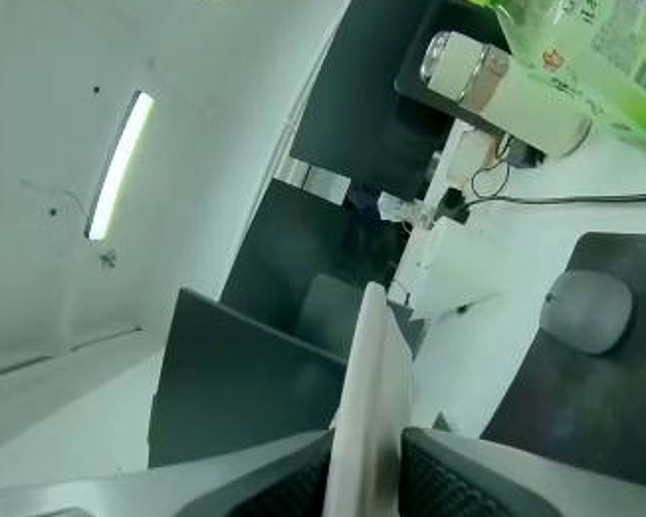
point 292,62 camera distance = 2.78 m
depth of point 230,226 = 3.08 m
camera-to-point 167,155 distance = 2.86 m
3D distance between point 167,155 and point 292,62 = 1.51 m
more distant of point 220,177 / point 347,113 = point 220,177
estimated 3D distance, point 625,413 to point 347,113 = 0.77 m
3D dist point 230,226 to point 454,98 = 2.98 m
